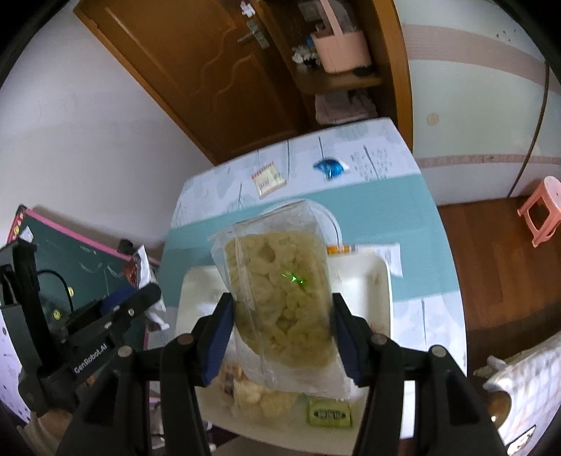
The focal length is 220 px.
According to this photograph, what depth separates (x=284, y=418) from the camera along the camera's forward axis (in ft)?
0.70

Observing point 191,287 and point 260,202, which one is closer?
point 191,287

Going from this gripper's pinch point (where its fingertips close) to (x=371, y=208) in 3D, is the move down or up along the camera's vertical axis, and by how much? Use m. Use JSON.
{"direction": "up", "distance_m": 0.095}

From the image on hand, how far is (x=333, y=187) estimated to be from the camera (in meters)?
0.41

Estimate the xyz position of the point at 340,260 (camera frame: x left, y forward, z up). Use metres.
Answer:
(-0.074, 0.262, -0.024)

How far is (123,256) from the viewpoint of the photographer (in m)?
0.64

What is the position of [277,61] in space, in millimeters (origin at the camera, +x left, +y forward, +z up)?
(24, 869, 987)

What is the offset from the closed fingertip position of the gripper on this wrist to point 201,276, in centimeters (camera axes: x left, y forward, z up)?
(14.2, 22.5, -2.4)

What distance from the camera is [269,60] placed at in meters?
0.86

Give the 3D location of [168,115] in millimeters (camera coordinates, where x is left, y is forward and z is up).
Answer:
(784, 1144, 871)

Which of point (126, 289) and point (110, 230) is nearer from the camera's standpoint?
point (126, 289)

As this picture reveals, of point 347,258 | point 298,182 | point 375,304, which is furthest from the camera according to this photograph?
point 298,182

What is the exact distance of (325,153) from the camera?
45.9 centimetres

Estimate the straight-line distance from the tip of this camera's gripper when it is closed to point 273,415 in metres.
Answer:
0.21

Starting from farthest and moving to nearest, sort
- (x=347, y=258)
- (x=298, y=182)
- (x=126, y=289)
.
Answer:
(x=298, y=182) → (x=347, y=258) → (x=126, y=289)

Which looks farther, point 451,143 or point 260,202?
point 451,143

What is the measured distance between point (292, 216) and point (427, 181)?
3.144 ft

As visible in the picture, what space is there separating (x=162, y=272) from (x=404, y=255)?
56.5 cm

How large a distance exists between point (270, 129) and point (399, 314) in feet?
4.56

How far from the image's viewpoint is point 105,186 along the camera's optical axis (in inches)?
30.72

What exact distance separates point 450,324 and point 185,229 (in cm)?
62.6

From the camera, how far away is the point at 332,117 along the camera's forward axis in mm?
812

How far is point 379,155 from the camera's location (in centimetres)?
39.5

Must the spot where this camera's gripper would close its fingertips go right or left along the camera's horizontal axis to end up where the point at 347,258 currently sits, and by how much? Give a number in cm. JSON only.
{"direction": "right", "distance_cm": 8.1}

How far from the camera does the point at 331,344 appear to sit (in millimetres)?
101

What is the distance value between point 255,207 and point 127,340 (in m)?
0.66

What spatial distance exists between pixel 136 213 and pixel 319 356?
1203 millimetres
